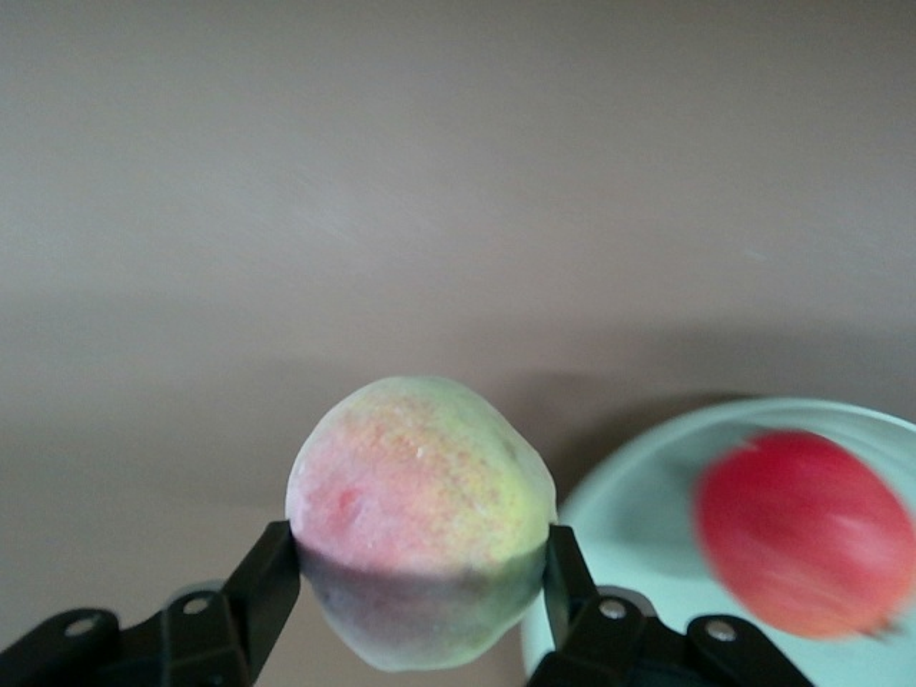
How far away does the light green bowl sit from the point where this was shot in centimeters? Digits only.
26.5

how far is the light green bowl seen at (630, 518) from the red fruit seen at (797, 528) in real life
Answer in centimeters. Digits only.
8.0

